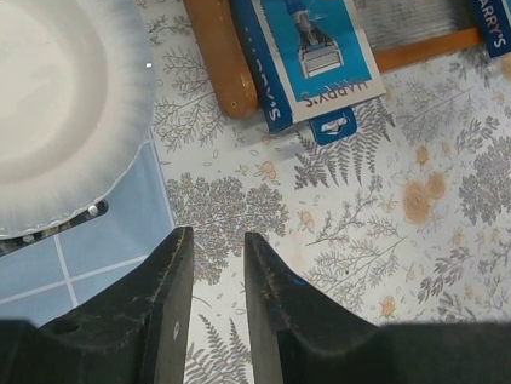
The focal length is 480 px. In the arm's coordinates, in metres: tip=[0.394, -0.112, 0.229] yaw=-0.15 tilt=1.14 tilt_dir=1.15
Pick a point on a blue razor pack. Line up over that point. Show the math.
Blue razor pack: pixel (305, 45)
Going straight down, the gripper lands at: (69, 258)
Error right in the picture ≈ 0.161 m
Error up in the picture ≈ 0.171 m
Picture right, in the arm's axes = (cos(yaw), sin(yaw)) = (cos(-0.15), sin(-0.15)) = (0.989, -0.149)
Picture up, in the arm's axes = (-sin(yaw), cos(yaw)) = (0.149, 0.989)
Move = error right × picture right + error up × picture up = 0.161 × (0.989, -0.149) + 0.171 × (0.149, 0.989) = (0.185, 0.145) m
Target = tip + move = (0.394, -0.112) + (0.185, 0.145) = (0.579, 0.033) m
Distance to move = √(0.185² + 0.145²) = 0.235 m
Lined up before the move (within 0.02 m)? 0.235 ≥ 0.02, so no
